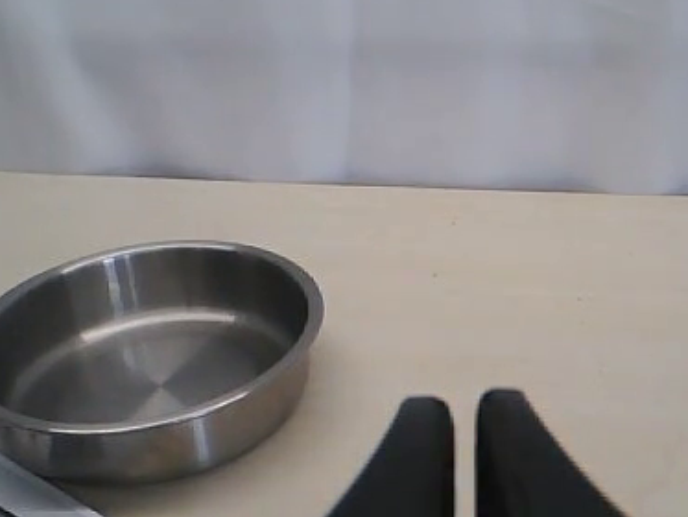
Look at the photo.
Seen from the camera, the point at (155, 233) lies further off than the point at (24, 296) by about 170 millimetres.
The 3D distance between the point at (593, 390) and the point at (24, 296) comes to 310 millimetres.
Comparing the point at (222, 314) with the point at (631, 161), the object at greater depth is the point at (631, 161).
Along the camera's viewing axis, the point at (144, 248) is 548 millimetres out.
